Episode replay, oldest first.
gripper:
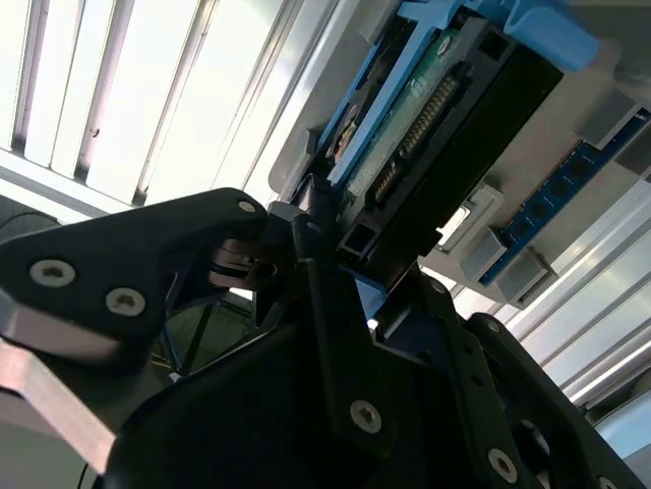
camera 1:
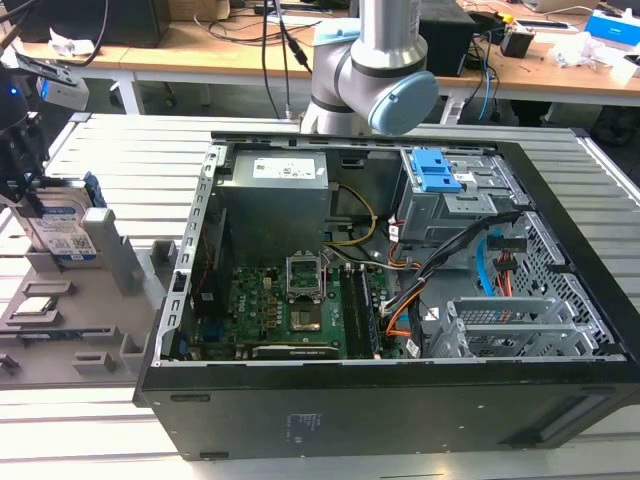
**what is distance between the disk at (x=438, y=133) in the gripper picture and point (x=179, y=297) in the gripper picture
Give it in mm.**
roughly 73 millimeters

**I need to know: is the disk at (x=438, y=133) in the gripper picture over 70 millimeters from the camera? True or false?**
True.

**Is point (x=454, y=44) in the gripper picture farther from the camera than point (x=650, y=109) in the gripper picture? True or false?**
False.

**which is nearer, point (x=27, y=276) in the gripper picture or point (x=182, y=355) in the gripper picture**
Point (x=27, y=276) in the gripper picture is the nearer one.

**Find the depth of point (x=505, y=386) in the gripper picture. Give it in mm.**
Looks like 103 millimeters.

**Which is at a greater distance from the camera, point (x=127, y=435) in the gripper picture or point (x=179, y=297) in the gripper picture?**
Point (x=179, y=297) in the gripper picture is deeper.

